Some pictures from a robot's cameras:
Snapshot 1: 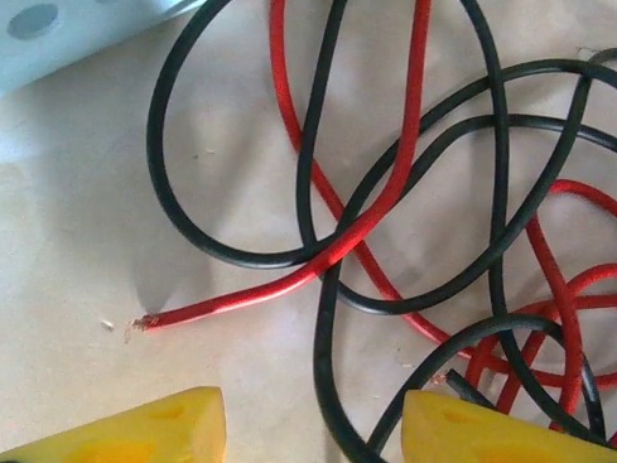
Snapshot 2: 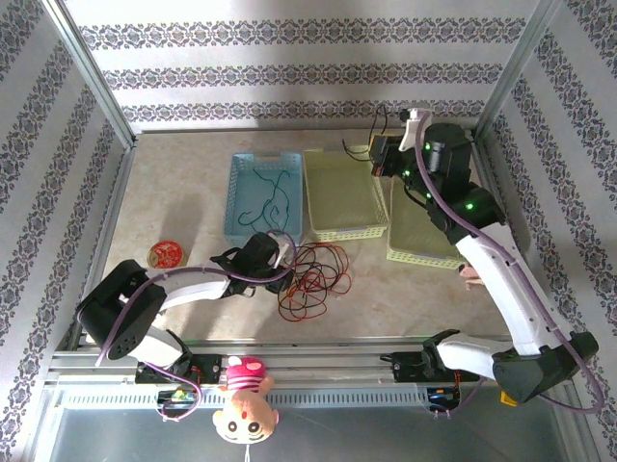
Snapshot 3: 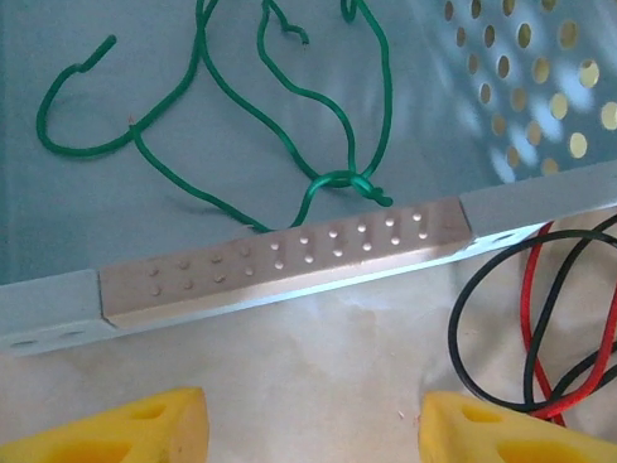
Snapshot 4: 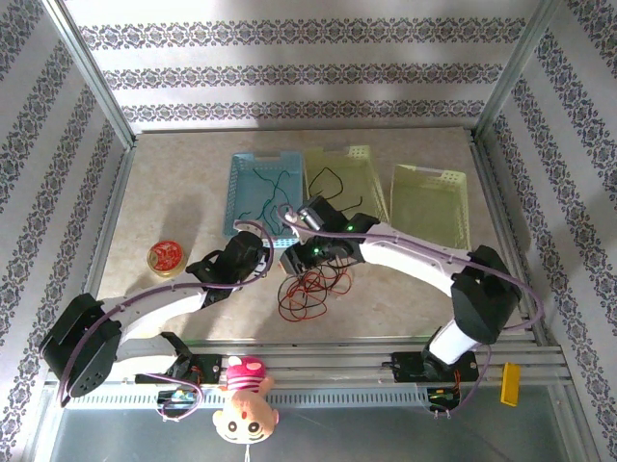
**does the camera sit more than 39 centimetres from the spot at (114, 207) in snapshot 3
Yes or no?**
no

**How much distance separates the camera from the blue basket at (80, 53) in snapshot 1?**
Approximately 9.7 centimetres.

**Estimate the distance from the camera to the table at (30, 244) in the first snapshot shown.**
The table at (30, 244) in the first snapshot shown sits about 9.8 centimetres away.

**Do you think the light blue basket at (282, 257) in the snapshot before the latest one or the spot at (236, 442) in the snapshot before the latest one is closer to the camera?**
The light blue basket at (282, 257) in the snapshot before the latest one sits closer.

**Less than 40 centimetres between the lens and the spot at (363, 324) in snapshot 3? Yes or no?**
yes

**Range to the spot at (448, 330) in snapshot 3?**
17.9 centimetres.

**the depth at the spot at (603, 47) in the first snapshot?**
Roughly 13.4 centimetres from the viewpoint.

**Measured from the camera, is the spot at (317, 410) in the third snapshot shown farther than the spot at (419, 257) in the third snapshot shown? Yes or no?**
yes

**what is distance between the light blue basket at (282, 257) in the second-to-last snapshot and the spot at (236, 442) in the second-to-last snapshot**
They're about 9.3 centimetres apart.

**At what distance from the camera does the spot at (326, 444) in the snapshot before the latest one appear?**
16.7 centimetres, roughly.

